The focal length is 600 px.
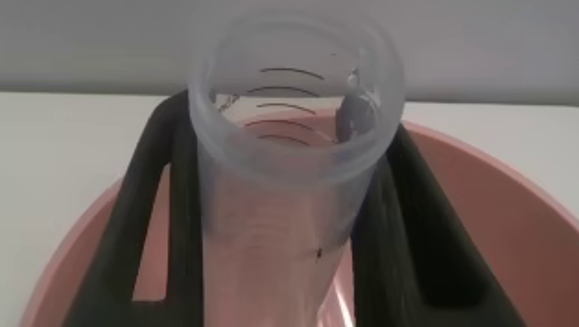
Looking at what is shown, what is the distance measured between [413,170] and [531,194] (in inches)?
3.07

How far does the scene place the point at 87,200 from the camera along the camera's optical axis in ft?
0.749

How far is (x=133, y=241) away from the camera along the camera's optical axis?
8.9cm

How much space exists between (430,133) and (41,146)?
15.6 centimetres

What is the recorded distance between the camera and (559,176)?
0.266 meters

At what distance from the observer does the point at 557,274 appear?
0.168 m

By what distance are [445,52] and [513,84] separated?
41 mm

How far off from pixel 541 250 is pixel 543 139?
0.390 feet

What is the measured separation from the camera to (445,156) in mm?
175

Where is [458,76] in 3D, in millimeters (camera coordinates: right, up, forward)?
(72, 38, 267)

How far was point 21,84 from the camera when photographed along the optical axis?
253 millimetres

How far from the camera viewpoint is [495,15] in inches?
9.43

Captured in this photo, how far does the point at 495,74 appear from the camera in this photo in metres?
0.268

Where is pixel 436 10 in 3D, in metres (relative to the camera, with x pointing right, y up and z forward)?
(0.055, 0.059, 0.234)

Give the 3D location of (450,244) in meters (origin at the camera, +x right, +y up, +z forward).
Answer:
(0.023, -0.012, 0.091)

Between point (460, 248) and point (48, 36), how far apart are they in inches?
7.70

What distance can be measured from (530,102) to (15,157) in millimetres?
228

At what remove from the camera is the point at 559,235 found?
16.6 centimetres
